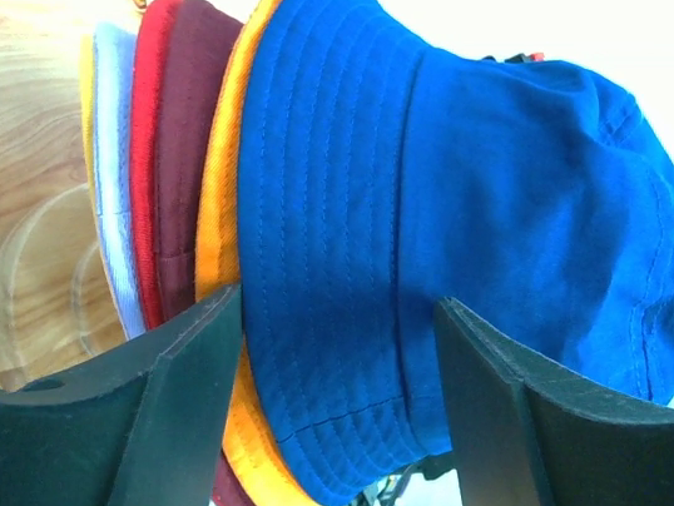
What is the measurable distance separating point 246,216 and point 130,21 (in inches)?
12.75

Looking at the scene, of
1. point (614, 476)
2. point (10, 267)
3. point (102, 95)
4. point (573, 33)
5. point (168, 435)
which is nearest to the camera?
point (614, 476)

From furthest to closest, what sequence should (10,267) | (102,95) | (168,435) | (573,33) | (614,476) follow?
(573,33) > (10,267) > (102,95) > (168,435) > (614,476)

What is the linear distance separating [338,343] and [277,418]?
30mm

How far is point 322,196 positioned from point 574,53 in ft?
2.042

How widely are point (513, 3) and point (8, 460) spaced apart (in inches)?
27.88

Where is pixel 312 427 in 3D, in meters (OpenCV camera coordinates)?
(-0.008, 0.055, 0.155)

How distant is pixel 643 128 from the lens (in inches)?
6.80

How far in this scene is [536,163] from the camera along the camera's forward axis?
147mm

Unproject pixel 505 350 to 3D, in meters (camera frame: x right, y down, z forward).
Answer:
(0.034, 0.020, 0.099)

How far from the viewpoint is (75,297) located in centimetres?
25.9

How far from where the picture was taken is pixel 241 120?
0.140 meters

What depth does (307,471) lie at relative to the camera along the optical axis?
6.36 inches

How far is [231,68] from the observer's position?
0.144 meters

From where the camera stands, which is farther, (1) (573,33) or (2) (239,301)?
(1) (573,33)

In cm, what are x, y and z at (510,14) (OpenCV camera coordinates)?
(22.5, -31.0, 62.0)

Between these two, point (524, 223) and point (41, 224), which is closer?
point (524, 223)

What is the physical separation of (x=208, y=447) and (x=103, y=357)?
3.9 centimetres

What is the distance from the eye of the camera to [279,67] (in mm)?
144

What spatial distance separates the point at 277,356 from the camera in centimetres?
14.7

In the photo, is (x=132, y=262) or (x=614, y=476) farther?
(x=132, y=262)

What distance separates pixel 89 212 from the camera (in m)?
0.281

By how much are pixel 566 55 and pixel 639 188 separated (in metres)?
0.580
